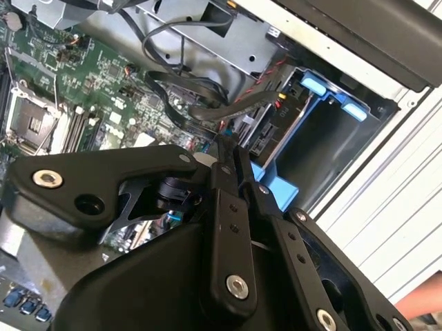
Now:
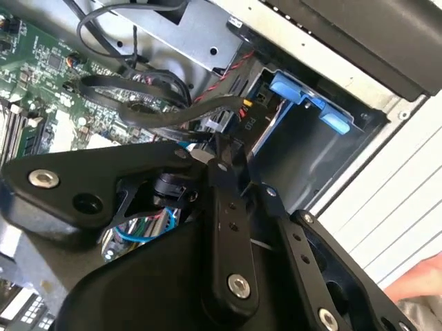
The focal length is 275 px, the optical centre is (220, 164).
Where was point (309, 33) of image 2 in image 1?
[333, 39]
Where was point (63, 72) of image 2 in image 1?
[120, 80]
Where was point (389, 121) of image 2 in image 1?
[399, 109]
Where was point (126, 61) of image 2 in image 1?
[173, 69]
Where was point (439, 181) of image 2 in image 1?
out of view
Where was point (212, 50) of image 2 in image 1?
[251, 58]
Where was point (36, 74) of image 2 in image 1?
[97, 82]
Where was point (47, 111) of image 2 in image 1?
[103, 112]
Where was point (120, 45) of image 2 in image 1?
[168, 57]
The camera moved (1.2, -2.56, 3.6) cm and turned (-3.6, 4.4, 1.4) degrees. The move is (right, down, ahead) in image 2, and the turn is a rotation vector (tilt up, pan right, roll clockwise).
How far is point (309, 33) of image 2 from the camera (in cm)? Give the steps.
In image 1: (333, 39)
Lens distortion: small
Without the rotation = (333, 39) rotated by (3.6, -4.4, -1.4) degrees = (309, 19)
Disparity in y = 19 - 33 = -14 px
Pixels from centre = 19 - 164 = -145 px
Depth = (focal length · move down - pixels from centre · move ahead) / disparity = (275 · (-2.56) - (-145) · 3.6) / (-14) = (-704 - (-522)) / (-14) = -182 / (-14) = 13.0 cm
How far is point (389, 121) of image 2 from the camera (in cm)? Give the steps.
In image 1: (399, 109)
Lens distortion: small
Without the rotation = (399, 109) rotated by (3.6, -4.4, -1.4) degrees = (371, 90)
Disparity in y = 90 - 121 = -31 px
Pixels from centre = 90 - 164 = -74 px
Depth = (focal length · move down - pixels from centre · move ahead) / disparity = (275 · (-2.56) - (-74) · 3.6) / (-31) = (-704 - (-266.4)) / (-31) = -437.6 / (-31) = 14.1 cm
